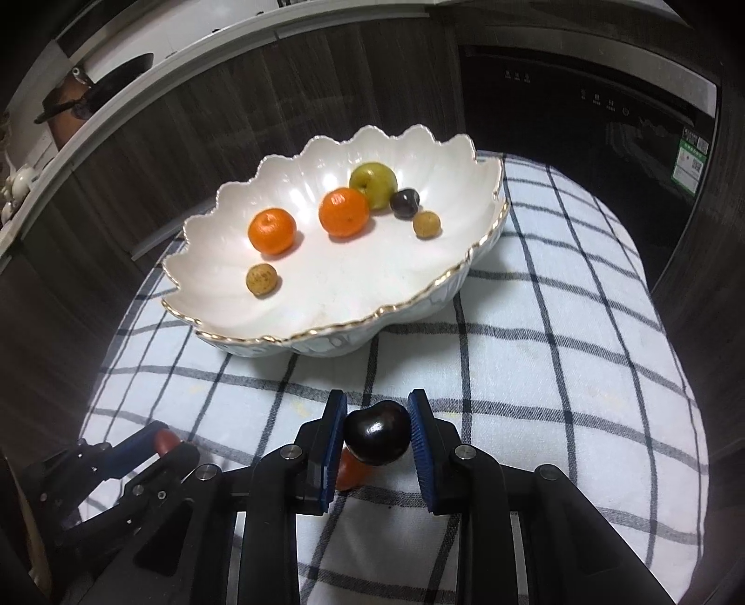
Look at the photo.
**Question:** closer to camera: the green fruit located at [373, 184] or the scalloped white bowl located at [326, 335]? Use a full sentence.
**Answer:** Comparing the green fruit located at [373, 184] with the scalloped white bowl located at [326, 335], the nearer to the camera is the scalloped white bowl.

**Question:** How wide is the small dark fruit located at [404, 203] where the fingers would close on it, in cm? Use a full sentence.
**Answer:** Side to side, the width of the small dark fruit located at [404, 203] is about 2.7 centimetres.

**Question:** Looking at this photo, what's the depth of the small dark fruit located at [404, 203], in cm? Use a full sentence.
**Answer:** The camera sees the small dark fruit located at [404, 203] at a depth of 24.0 centimetres.

